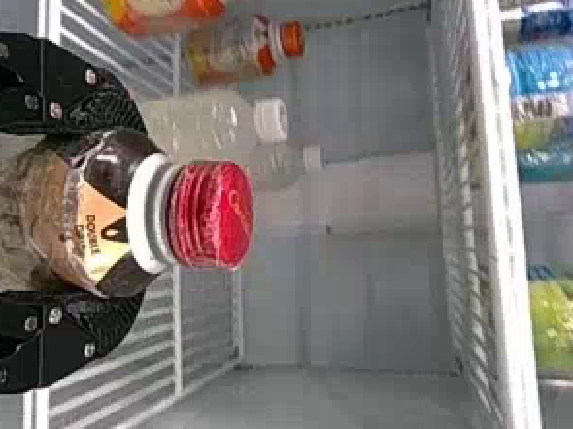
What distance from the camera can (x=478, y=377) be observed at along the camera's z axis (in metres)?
0.34

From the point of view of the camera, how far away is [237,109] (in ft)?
0.99

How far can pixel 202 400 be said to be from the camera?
0.44m

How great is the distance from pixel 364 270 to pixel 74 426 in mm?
377

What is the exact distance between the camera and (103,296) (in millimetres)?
153

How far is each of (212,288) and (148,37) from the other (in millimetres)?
299

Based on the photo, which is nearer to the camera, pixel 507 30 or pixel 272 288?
pixel 507 30

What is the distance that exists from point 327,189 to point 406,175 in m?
0.11

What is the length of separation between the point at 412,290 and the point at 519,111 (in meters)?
0.34

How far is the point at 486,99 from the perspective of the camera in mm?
209

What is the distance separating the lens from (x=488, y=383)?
316 mm

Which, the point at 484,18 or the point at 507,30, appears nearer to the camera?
the point at 484,18

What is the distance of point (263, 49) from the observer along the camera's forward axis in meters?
0.45

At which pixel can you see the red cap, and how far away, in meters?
(210, 214), 0.142 meters

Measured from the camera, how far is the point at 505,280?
200mm

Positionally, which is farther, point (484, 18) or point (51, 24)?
point (51, 24)

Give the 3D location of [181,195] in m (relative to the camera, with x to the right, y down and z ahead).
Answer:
(-0.036, -0.007, 0.146)

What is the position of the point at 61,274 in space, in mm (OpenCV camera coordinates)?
(-79, 21, 147)
